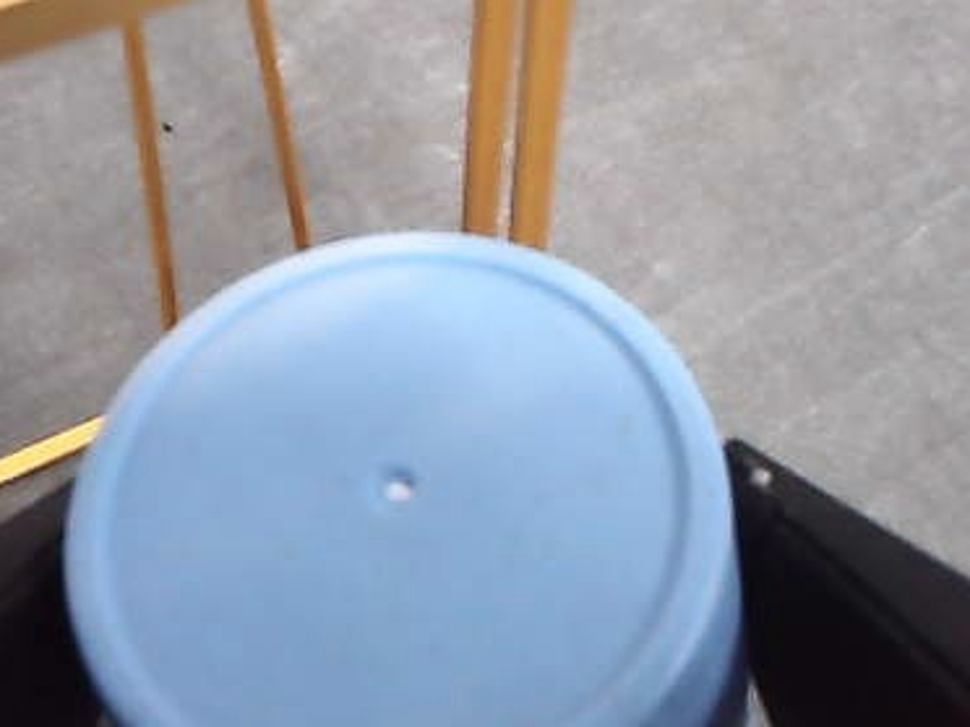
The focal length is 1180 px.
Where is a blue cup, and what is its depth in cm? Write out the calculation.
Position in the image: (405, 579)
Endpoints: (66, 553), (734, 553)
Apparent size = 734 − 66 = 668 px
Actual size ≈ 5.3 cm
Distance = focal length × actual size ÷ apparent size = 1180 × 5.3 ÷ 668 = 9.4 cm
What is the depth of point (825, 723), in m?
0.107
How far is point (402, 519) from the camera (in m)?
0.094
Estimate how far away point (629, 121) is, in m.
0.332
